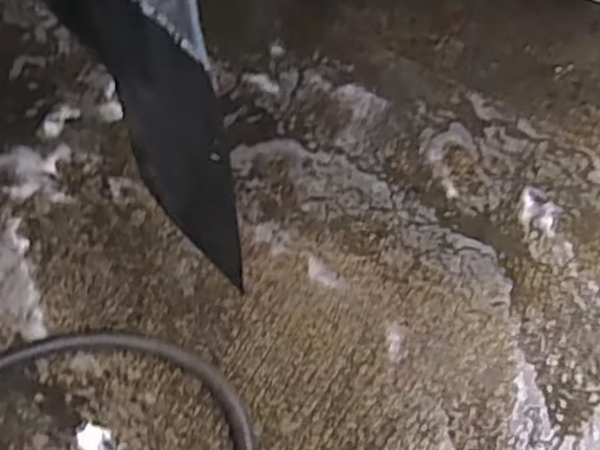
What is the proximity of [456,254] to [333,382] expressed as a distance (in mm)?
399

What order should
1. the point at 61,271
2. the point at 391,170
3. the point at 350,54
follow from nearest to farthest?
1. the point at 61,271
2. the point at 391,170
3. the point at 350,54

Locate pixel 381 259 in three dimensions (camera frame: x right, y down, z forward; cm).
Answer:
(17.4, 7.6, 155.4)

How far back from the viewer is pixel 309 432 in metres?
1.343

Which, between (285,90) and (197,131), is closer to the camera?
(197,131)

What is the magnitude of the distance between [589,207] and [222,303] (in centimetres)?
85.1

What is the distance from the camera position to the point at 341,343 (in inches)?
56.88

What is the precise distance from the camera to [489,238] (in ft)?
5.222

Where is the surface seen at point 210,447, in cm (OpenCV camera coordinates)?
(-16.2, 40.8, 132.8)

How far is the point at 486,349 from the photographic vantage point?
1.439 meters

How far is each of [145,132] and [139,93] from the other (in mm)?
107

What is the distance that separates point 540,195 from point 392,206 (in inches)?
13.72

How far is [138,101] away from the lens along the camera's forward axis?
1.272 meters

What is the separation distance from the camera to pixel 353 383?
1.398 m

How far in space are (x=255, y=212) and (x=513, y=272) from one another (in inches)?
22.35

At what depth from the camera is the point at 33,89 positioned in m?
1.795

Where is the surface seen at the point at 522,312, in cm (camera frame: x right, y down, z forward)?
(46.5, 18.2, 148.7)

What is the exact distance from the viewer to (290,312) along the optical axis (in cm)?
148.0

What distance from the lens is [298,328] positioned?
1.463m

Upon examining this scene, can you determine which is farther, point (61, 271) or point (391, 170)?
point (391, 170)

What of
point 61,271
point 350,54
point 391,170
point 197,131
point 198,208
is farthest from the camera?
point 350,54

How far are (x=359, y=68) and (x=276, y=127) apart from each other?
276 mm

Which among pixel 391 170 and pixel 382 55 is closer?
pixel 391 170
